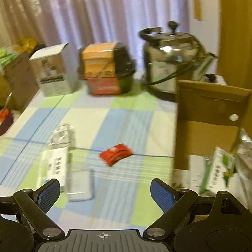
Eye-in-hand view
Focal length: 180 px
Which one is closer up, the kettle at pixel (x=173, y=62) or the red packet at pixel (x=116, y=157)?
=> The red packet, it seems.
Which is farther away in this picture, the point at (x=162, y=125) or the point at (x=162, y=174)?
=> I'd go with the point at (x=162, y=125).
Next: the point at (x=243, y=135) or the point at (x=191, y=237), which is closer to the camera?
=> It looks like the point at (x=191, y=237) is nearer.
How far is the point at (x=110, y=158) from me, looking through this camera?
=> The depth is 418 millimetres.
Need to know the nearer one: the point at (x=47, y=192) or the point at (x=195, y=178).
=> Going with the point at (x=47, y=192).
